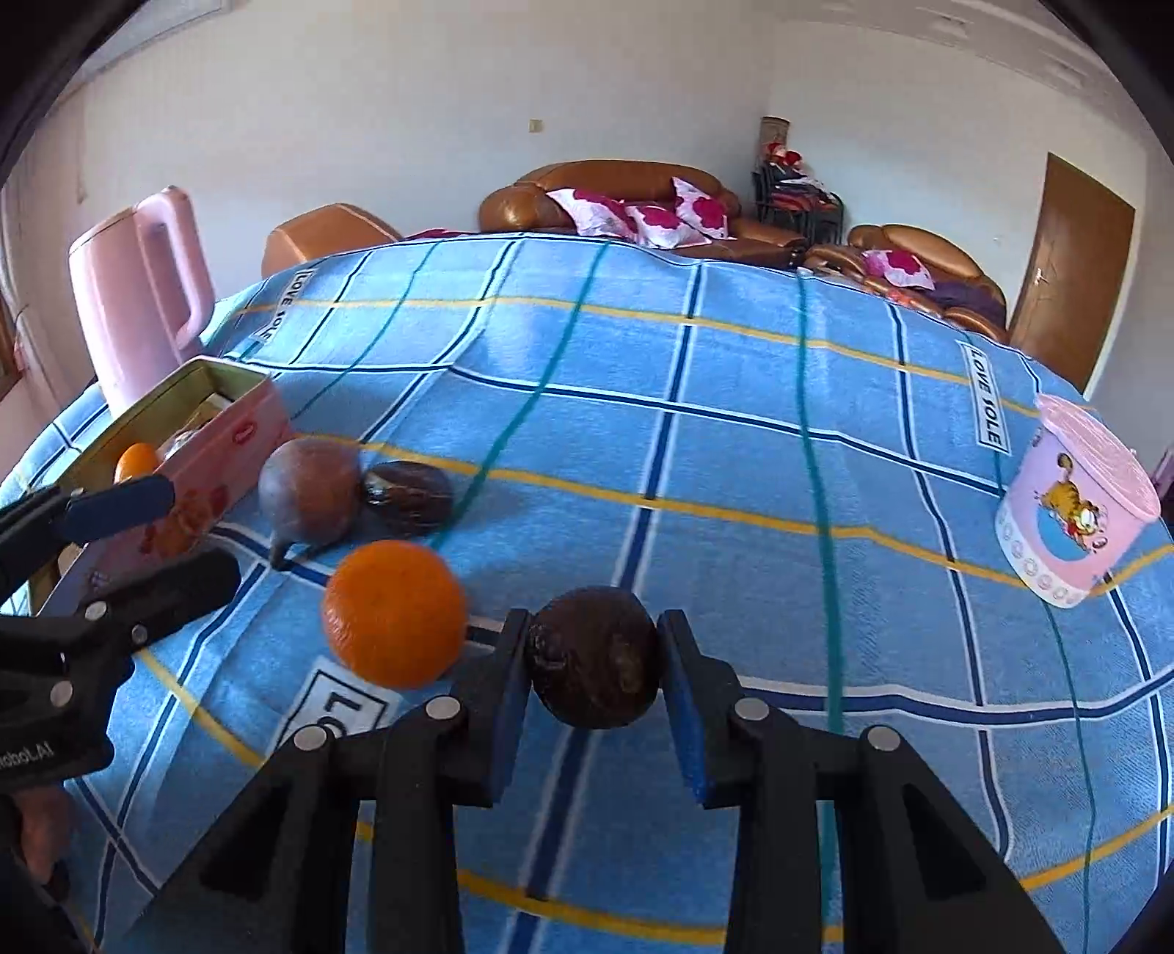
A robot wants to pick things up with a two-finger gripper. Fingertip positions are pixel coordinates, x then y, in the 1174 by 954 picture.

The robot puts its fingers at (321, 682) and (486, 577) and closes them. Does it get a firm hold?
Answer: Yes

